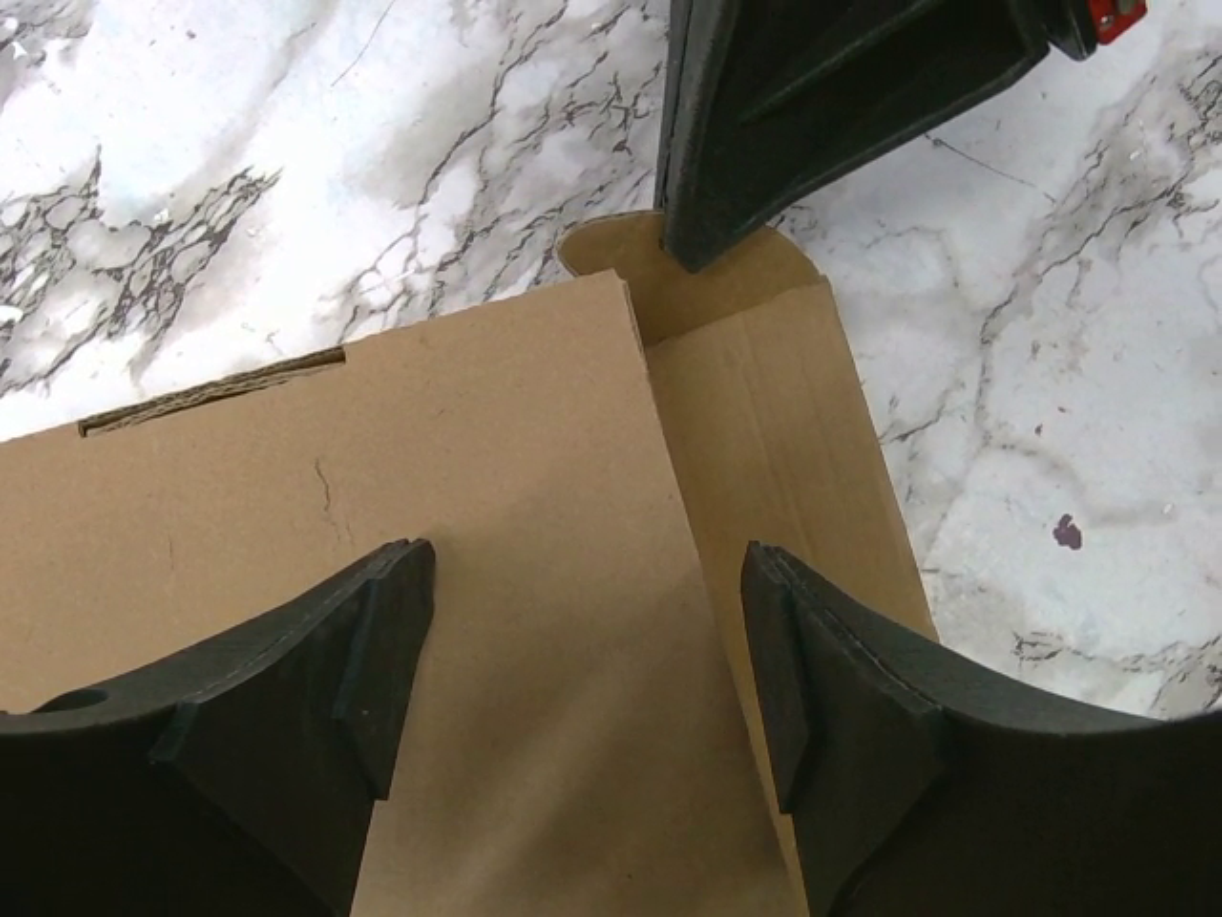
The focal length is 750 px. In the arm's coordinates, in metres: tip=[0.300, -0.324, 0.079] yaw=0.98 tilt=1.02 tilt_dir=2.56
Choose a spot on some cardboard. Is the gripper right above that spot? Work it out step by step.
Cardboard: pixel (575, 778)
Where the gripper would land: (584, 562)
Gap right in the picture ≈ -0.002 m
Gap up in the picture ≈ -0.042 m
Picture right, in the arm's axes = (cos(yaw), sin(yaw)) = (cos(0.98), sin(0.98)) = (0.557, 0.830)
Picture up, in the arm's axes = (-sin(yaw), cos(yaw)) = (-0.830, 0.557)
Move = gap right * picture right + gap up * picture up = -0.002 * (0.557, 0.830) + (-0.042) * (-0.830, 0.557) = (0.034, -0.025) m
New position = tip + move = (0.300, -0.324) + (0.034, -0.025) = (0.334, -0.349) m
Distance to move = sqrt(0.034^2 + (-0.025)^2) = 0.042 m
Lined up (within 0.02 m)? 0.042 >= 0.02, so no
